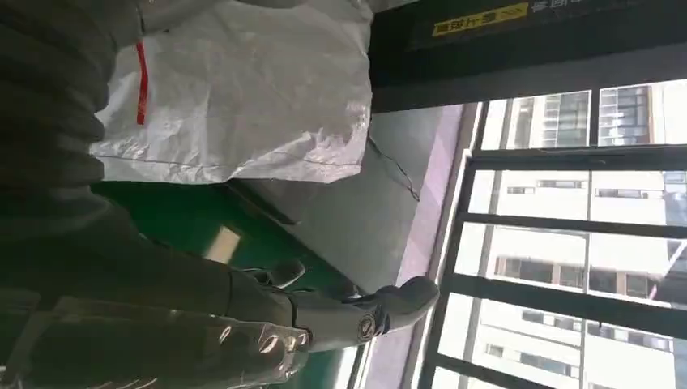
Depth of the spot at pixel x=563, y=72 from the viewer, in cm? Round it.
That's 31 centimeters.
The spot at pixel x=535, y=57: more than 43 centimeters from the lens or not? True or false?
False
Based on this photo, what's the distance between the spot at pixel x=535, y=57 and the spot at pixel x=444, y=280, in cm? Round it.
They're about 233 centimeters apart.
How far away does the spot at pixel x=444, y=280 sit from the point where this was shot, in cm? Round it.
I'd estimate 246 centimeters.
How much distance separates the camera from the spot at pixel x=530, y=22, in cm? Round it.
I'd estimate 33 centimeters.
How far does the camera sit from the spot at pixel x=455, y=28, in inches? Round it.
Estimated at 15 inches.
